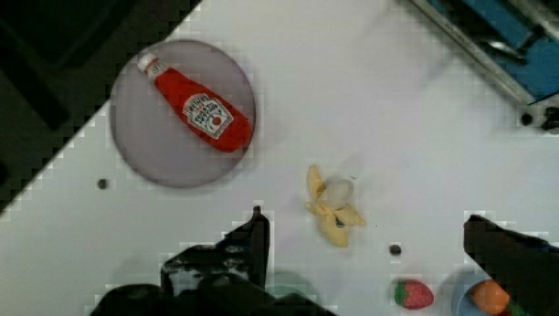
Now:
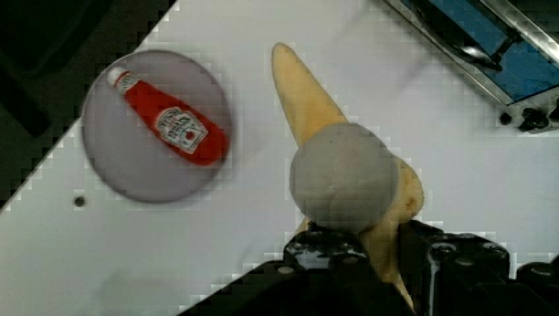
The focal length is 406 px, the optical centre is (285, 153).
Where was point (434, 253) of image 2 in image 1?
on the gripper
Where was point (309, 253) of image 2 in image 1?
on the gripper
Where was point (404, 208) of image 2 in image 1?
moved
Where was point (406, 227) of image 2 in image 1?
on the gripper
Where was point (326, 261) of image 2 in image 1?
on the gripper
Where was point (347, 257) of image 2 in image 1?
on the gripper
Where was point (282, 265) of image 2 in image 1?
on the gripper
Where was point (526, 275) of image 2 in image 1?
on the gripper
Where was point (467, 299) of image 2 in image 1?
on the gripper
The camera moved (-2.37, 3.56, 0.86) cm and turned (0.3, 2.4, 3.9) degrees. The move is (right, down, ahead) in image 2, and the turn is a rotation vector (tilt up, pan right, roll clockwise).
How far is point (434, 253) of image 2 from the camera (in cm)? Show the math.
Match in image 1: it moves with the camera, so can't triangulate
Depth by eye ≈ 12.5 cm
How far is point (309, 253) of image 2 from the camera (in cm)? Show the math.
Match in image 1: it moves with the camera, so can't triangulate
Depth by eye ≈ 11.8 cm
